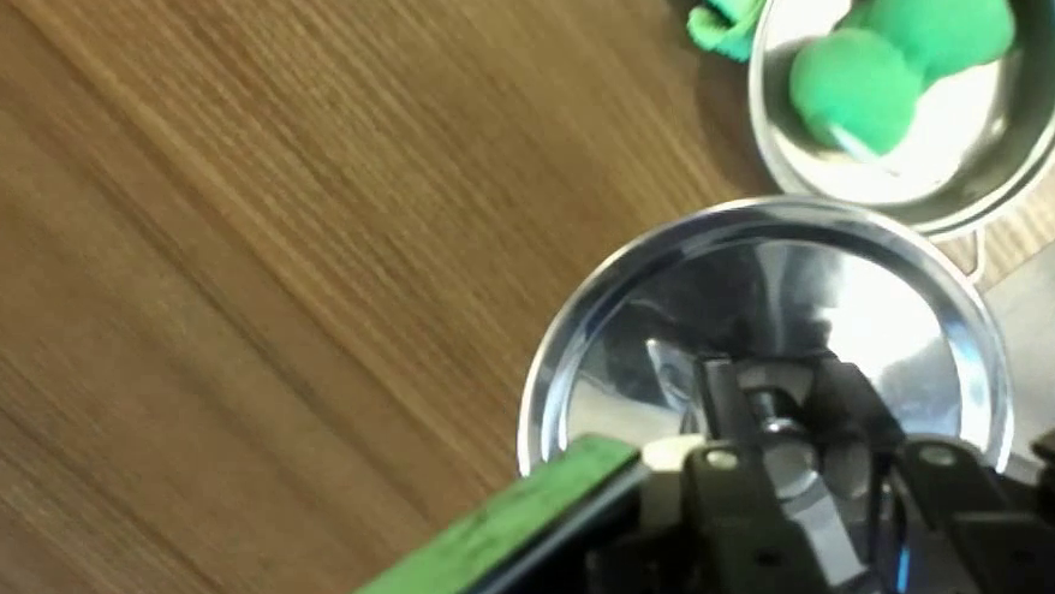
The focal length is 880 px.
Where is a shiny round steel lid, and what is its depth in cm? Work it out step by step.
Location: (776, 277)
Edge pixels: (545, 337), (997, 329)
Size in pixels = sqrt((997 - 545)**2 + (337 - 329)**2) = 452 px
Physical size ~ 8.9 cm
Distance from the camera = focal length * physical size / size in pixels = 880 * 8.9 / 452 = 17.3 cm
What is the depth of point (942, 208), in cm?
27.4
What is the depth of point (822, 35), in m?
0.27
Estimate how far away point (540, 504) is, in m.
0.12
